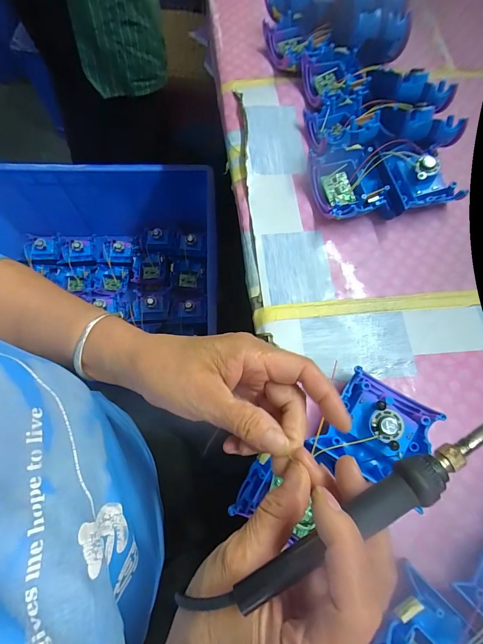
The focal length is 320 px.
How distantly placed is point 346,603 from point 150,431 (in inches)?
12.96

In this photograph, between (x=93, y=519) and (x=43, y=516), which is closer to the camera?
(x=43, y=516)

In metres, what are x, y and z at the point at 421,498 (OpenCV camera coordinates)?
(0.086, 0.085, 0.155)

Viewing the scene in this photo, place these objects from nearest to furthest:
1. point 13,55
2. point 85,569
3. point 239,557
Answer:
point 239,557 < point 85,569 < point 13,55

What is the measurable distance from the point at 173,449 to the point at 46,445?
233mm

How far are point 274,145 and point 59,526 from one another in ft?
1.406

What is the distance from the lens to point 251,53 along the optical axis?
18.37 inches

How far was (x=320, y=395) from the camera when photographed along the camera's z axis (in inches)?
8.40

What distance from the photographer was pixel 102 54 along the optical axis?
51.6 cm

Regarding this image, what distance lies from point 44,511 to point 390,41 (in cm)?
59.3

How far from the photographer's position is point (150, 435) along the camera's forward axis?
0.415 metres

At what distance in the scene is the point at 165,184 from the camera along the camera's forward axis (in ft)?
2.259

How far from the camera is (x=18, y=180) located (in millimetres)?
672

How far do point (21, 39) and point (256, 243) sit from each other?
120.5cm

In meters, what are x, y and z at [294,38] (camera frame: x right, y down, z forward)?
(0.073, -0.386, 0.440)

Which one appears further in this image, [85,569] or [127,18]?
[127,18]

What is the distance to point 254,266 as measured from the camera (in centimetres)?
35.8

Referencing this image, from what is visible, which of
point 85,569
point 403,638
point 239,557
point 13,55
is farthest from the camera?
point 13,55

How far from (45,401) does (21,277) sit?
0.476ft

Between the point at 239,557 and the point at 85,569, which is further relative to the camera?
the point at 85,569

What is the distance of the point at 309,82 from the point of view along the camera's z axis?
1.392 ft

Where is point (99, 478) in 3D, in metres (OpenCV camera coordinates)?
(-0.103, 0.114, 0.236)

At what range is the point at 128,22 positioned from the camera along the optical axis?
491mm
